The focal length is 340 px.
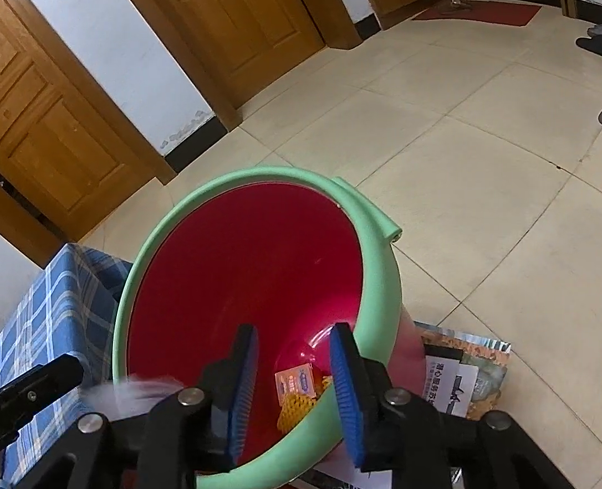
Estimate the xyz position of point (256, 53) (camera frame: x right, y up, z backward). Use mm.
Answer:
(-255, 1135, -1789)

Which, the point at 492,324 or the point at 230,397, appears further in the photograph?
the point at 492,324

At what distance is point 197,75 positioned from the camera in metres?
1.499

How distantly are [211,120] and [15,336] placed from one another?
5.076ft

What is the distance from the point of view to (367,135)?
117.9cm

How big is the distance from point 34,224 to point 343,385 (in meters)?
2.199

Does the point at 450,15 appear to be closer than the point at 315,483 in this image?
No

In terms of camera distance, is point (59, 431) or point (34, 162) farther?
point (34, 162)

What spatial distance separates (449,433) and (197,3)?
6.662 feet

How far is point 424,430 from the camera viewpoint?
6.7 cm

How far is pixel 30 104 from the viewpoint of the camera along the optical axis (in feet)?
4.279

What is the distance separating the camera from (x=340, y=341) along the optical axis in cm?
10.9

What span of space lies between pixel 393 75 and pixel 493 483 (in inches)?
63.33

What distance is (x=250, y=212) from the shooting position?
303 millimetres

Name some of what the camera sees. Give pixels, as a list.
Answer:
- yellow foam net (299, 408)

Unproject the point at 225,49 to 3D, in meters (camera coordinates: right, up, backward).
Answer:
(-0.420, 1.116, -1.677)

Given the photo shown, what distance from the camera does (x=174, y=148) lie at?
64.61 inches

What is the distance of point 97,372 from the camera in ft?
0.797
